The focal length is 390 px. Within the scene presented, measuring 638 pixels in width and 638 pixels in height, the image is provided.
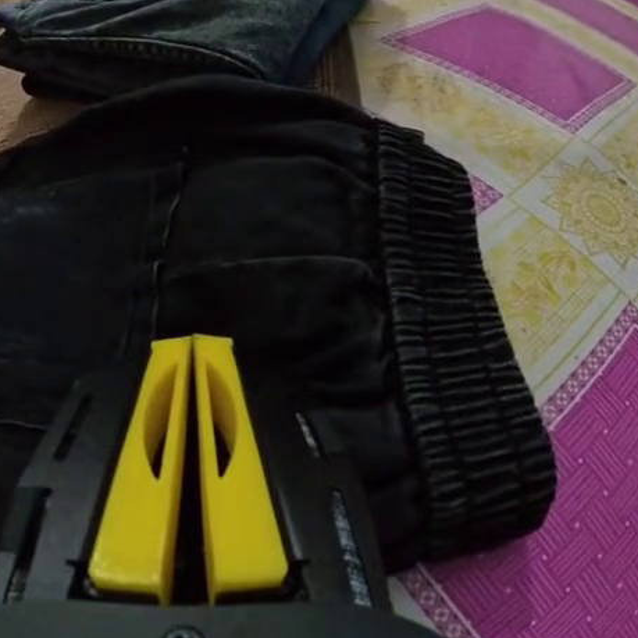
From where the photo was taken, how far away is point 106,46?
23.9cm

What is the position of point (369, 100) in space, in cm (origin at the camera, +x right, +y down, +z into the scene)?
(4.8, -16.9, 29.1)

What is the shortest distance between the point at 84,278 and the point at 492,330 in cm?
22.1

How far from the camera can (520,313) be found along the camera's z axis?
204 mm

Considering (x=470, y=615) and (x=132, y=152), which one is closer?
(x=470, y=615)

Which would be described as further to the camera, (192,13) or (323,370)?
(192,13)

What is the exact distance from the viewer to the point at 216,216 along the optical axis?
0.205 metres

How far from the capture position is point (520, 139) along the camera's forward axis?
26.5cm

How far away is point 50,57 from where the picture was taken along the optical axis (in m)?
0.271

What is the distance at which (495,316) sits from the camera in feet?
0.590

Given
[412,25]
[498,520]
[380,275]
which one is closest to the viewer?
[498,520]

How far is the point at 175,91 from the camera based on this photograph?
22.6 centimetres

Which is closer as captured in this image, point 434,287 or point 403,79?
point 434,287

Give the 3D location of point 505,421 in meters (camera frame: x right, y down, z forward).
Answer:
(0.079, 0.040, 0.156)

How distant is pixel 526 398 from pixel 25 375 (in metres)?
0.249

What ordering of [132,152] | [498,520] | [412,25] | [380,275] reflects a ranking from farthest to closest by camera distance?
[412,25], [132,152], [380,275], [498,520]

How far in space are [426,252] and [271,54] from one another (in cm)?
15.8

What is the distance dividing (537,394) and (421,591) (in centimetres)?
10.5

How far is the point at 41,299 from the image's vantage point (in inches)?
7.78

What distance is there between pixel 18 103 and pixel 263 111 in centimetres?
42.5

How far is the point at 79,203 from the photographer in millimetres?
229

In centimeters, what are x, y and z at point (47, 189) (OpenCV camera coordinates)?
(-20.0, -10.5, 24.3)

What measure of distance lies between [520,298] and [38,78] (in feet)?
1.643
